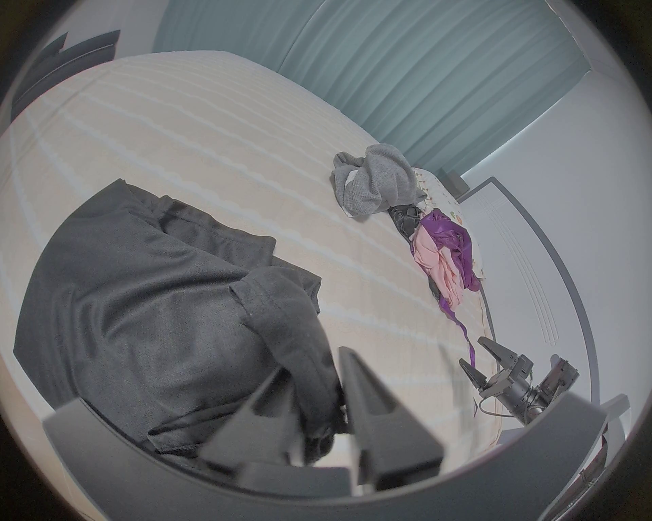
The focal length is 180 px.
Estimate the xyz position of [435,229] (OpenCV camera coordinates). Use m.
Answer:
(0.273, -0.076, 0.385)

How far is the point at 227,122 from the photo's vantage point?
0.847 feet

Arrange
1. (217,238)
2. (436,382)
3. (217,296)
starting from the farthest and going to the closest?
(436,382), (217,238), (217,296)

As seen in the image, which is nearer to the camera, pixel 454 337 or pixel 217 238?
pixel 217 238

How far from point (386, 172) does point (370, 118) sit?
118.8cm

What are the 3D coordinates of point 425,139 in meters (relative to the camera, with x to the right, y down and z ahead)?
(0.793, -0.954, 1.099)

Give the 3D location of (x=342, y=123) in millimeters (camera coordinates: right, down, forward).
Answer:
(81, -633, 688)

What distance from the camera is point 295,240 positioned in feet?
0.737

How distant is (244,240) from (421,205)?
0.483m

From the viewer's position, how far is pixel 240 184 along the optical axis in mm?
214

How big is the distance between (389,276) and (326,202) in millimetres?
173

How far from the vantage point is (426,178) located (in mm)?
917

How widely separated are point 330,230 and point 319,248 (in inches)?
1.85

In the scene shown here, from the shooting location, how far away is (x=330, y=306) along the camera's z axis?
209mm

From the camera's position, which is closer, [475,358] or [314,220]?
[314,220]

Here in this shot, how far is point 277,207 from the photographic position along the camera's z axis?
9.13 inches

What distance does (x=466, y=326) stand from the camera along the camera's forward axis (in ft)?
1.422

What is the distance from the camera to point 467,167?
114.8 centimetres

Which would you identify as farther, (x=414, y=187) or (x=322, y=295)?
(x=414, y=187)

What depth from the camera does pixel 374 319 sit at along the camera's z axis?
238 mm

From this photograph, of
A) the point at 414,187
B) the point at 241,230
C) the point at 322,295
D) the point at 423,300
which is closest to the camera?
the point at 241,230

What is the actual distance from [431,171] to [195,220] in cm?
174.8

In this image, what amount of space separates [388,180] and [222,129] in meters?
0.329
